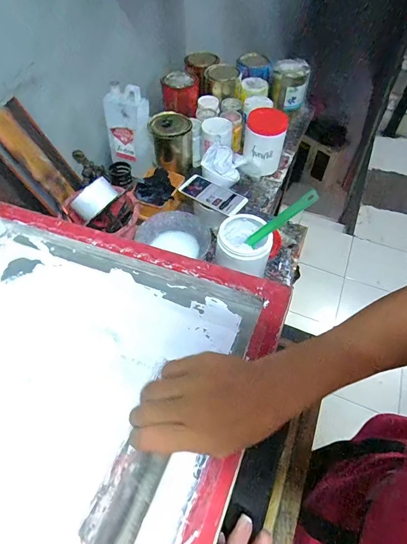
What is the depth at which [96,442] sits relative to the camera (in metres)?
0.365

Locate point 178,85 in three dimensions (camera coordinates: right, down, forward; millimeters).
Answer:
(-72, -535, 953)

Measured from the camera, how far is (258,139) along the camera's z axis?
2.720 feet

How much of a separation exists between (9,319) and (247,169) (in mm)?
666

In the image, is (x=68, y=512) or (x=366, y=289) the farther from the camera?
(x=366, y=289)

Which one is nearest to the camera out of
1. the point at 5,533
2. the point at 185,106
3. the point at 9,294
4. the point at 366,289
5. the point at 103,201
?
the point at 5,533

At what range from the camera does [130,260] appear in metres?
0.482

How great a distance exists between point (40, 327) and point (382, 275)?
171.2 centimetres

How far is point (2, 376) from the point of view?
409 mm

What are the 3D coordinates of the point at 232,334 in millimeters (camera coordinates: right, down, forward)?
(36, 80, 421)

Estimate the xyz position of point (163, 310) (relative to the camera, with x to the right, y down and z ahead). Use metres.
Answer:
(-0.055, 0.053, 0.455)

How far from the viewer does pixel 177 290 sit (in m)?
0.471

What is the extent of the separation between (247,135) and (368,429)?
2.283 ft

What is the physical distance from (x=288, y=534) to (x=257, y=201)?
2.283ft

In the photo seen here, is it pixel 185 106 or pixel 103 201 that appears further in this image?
pixel 185 106

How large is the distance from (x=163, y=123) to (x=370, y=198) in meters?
1.960

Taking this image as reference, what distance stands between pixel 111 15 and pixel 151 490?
1.008 metres

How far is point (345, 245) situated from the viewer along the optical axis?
70.96 inches

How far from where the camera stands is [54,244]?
53.5 centimetres

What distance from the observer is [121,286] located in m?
0.476

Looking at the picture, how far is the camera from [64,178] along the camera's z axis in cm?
72.9

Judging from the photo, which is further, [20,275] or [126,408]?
[20,275]

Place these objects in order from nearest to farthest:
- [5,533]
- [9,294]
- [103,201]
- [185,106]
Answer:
[5,533], [9,294], [103,201], [185,106]
